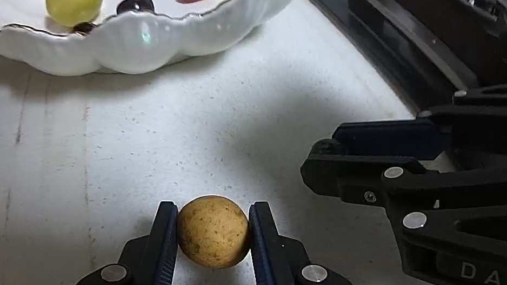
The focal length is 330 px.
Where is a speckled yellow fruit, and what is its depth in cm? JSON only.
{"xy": [213, 231], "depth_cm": 10.2}
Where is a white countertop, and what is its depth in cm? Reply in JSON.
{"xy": [54, 170], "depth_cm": 17.0}
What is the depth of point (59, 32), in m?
0.247
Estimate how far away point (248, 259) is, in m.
0.138
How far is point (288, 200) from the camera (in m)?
0.157
